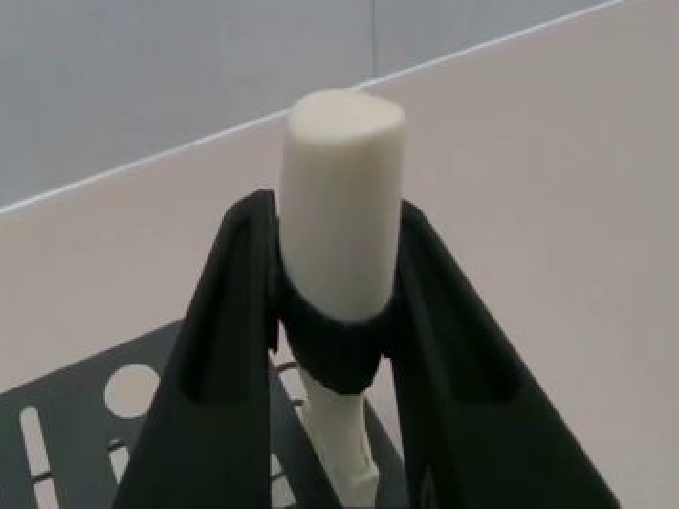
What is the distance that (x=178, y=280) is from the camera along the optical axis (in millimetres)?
504

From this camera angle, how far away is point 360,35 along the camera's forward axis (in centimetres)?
63.2

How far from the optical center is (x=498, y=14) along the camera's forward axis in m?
0.699

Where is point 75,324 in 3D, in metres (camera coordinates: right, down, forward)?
(-0.210, 0.056, 0.478)

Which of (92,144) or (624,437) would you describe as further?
(92,144)

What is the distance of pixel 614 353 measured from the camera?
17.15 inches

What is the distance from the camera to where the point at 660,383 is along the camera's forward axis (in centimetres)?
41.8

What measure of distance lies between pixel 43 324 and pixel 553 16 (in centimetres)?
64.1

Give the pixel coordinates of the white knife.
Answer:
(339, 171)

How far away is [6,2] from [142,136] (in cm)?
16.6

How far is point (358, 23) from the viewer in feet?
2.042

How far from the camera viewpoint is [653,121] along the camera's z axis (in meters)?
0.618

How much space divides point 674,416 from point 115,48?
1.638 ft

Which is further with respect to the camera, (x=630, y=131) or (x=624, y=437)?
(x=630, y=131)

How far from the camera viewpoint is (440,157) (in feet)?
1.925

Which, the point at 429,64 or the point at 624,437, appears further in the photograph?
the point at 429,64

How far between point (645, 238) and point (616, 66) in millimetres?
255

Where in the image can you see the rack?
(35, 465)

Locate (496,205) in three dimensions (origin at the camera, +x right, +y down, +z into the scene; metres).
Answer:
(0.132, -0.041, 0.544)
